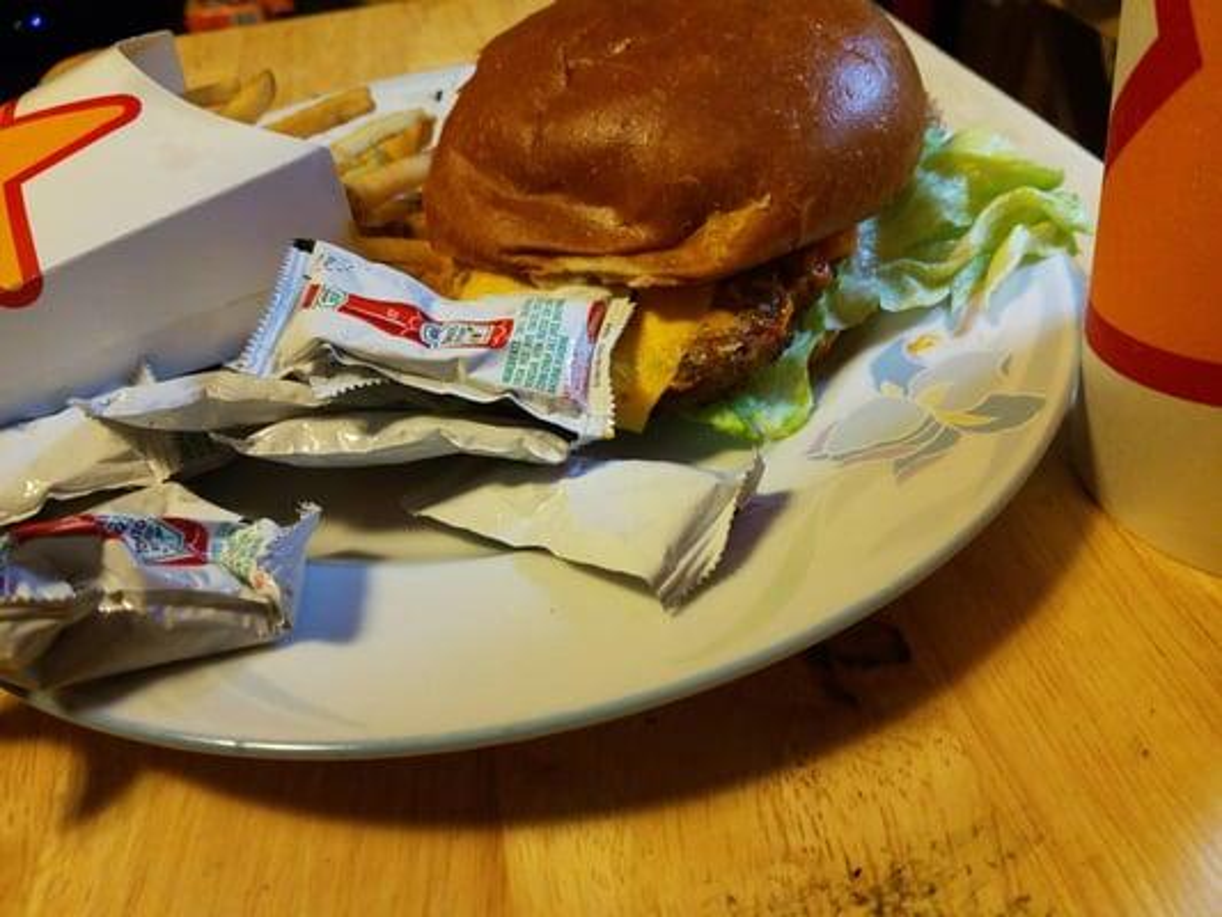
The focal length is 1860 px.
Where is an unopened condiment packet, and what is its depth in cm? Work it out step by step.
Location: (445, 338)
Edge pixels: (271, 306), (606, 365)
Size in the image = sqrt((606 - 271)^2 + (365 - 306)^2) = 340 px
Real size ≈ 7.5 cm
Depth = focal length * real size / size in the image = 1860 * 7.5 / 340 = 41.0 cm
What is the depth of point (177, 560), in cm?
36.2
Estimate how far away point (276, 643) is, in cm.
36.7
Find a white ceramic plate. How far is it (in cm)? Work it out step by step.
Location: (590, 629)
Edge pixels: (49, 711), (1076, 354)
Size in the image = sqrt((1076 - 49)^2 + (711 - 354)^2) = 1087 px
Real size ≈ 21.8 cm
Depth = focal length * real size / size in the image = 1860 * 21.8 / 1087 = 37.3 cm
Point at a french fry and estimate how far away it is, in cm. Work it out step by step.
Location: (326, 113)
Edge pixels: (269, 129), (372, 97)
Size in the image = sqrt((372 - 269)^2 + (129 - 97)^2) = 108 px
Real size ≈ 3.1 cm
Depth = focal length * real size / size in the image = 1860 * 3.1 / 108 = 53.4 cm
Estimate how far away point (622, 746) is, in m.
0.364
